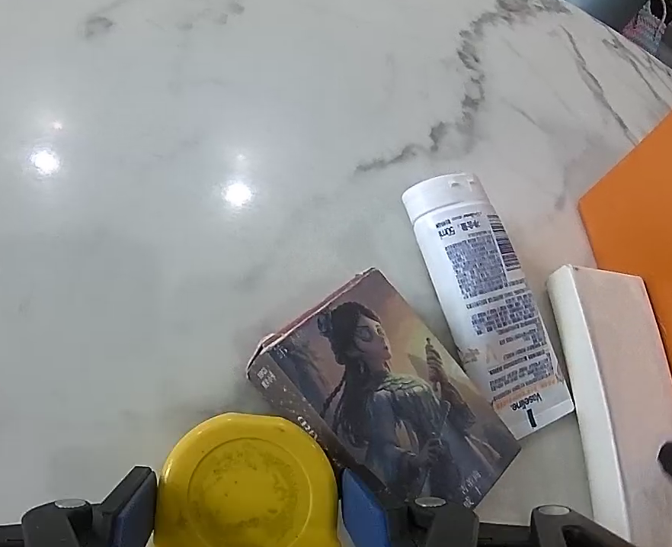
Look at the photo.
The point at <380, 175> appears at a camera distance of 10.7 in.
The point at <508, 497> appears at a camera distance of 8.4 in.
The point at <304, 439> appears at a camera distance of 5.7 in.
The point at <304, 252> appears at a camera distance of 9.1 in.
